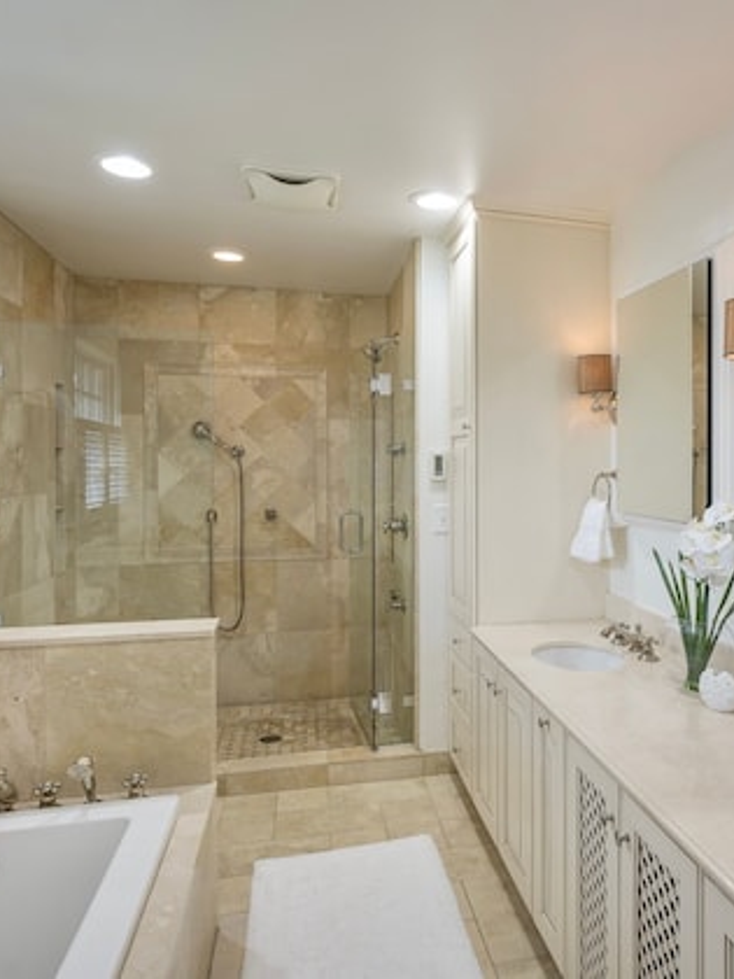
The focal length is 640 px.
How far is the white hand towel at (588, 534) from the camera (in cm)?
259.8
